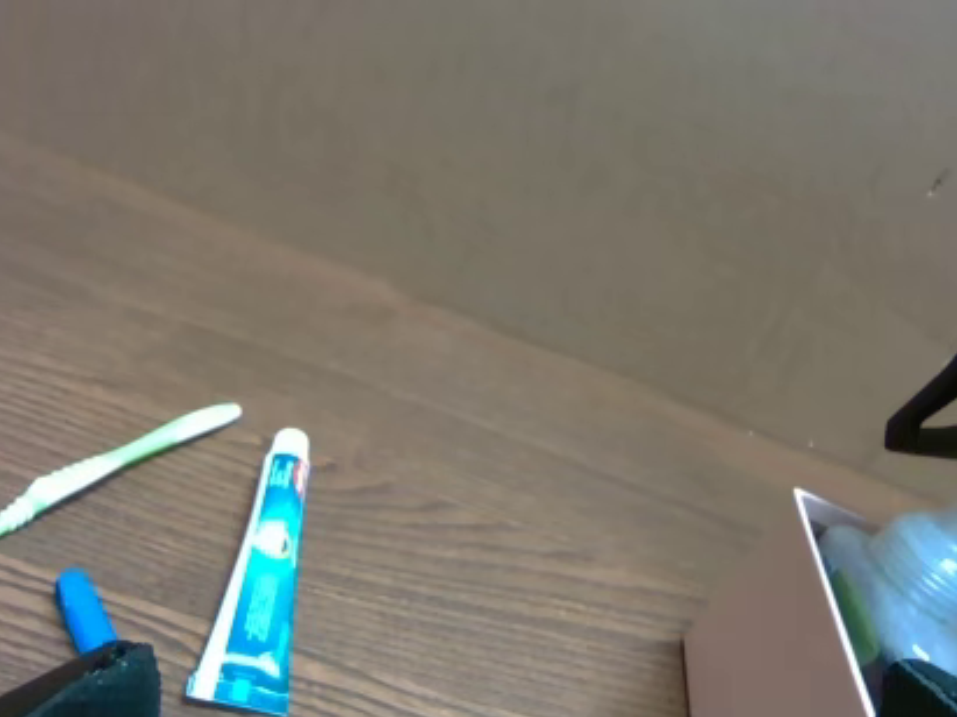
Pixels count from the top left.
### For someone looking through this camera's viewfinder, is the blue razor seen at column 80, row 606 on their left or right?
Left

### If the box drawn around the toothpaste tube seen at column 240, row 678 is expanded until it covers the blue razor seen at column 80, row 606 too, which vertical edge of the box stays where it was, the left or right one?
Right

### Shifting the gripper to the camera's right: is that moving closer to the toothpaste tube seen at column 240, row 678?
No

